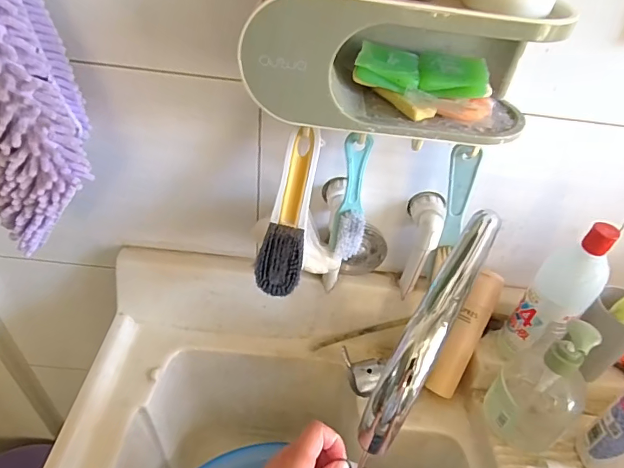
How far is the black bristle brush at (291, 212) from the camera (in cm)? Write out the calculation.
Edges: (313, 128), (271, 295)
Physical size across the view ≈ 17.9 cm
Size in pixels = sqrt((313 - 271)^2 + (295 - 128)^2) = 172 px
Focal length ≈ 430 px
Distance from the camera = focal length * physical size / size in pixels = 430 * 17.9 / 172 = 44.7 cm
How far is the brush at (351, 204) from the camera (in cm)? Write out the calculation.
Edges: (362, 134), (342, 260)
Physical size across the view ≈ 13.8 cm
Size in pixels = sqrt((362 - 342)^2 + (260 - 134)^2) = 128 px
Distance from the camera = focal length * physical size / size in pixels = 430 * 13.8 / 128 = 46.4 cm
